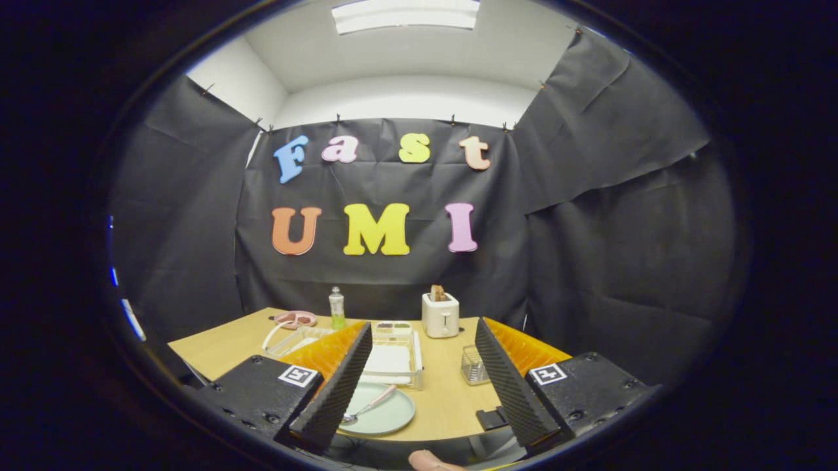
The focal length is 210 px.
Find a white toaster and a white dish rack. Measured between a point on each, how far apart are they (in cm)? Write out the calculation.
White toaster: pixel (440, 311), depth ~ 73.3 cm
White dish rack: pixel (394, 362), depth ~ 50.9 cm
Offset across the image ~ 17.9 cm
Depth offset = 73.3 - 50.9 = 22.4 cm
Straight-line distance = sqrt(offset across the image**2 + depth offset**2) = sqrt(17.9**2 + 22.4**2) = 28.7 cm
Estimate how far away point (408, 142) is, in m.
1.15
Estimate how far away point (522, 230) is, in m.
1.16
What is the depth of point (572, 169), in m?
0.69
